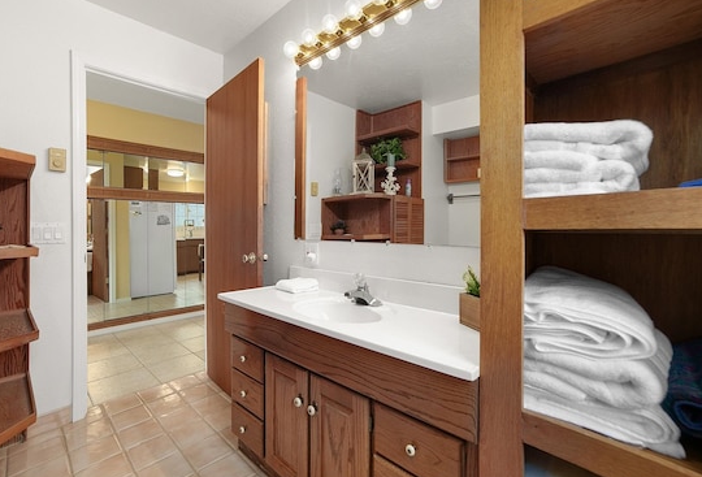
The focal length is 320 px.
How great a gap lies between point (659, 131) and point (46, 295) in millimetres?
2748

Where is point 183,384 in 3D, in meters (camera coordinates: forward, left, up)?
(2.30, 1.23, -1.07)

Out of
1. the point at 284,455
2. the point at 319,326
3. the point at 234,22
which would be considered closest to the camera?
the point at 319,326

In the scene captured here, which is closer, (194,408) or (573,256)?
(573,256)

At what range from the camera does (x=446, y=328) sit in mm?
1082

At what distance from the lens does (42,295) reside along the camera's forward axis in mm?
1744

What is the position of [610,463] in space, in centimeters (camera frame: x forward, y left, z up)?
(59, -46, -40)

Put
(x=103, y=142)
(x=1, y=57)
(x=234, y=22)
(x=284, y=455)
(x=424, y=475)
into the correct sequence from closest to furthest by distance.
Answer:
1. (x=424, y=475)
2. (x=284, y=455)
3. (x=1, y=57)
4. (x=234, y=22)
5. (x=103, y=142)

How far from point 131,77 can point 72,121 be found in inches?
18.7

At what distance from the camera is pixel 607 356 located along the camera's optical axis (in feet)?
2.04

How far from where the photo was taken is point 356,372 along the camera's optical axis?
974 millimetres

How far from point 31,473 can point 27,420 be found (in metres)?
0.41

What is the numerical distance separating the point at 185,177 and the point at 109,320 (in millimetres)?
1934

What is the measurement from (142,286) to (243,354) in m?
3.37

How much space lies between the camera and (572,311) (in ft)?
2.13

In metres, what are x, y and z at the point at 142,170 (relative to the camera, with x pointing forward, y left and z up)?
(3.73, 2.54, 0.82)

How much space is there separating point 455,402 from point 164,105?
4094 millimetres

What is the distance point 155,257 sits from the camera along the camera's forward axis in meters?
4.07

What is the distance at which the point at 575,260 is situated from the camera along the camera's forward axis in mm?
925

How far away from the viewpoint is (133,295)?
3.91m

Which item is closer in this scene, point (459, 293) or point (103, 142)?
point (459, 293)

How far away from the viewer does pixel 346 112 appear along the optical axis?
1602 millimetres

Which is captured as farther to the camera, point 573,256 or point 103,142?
point 103,142
